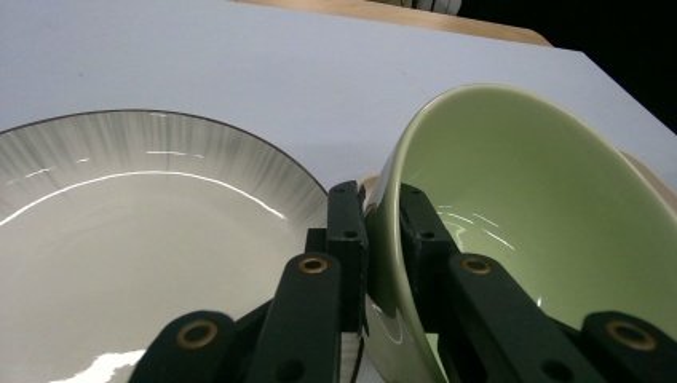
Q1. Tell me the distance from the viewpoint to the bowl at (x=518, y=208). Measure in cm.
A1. Somewhere near 14.1 cm.

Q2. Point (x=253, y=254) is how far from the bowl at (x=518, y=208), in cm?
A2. Just about 12.5 cm.

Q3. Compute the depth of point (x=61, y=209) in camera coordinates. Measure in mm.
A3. Somewhere near 158 mm.

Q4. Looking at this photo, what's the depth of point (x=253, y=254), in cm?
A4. 17.7 cm from the camera.

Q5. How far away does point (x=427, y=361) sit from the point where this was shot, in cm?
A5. Roughly 6.5 cm.

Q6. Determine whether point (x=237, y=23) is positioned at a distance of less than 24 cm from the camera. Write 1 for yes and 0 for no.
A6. 0

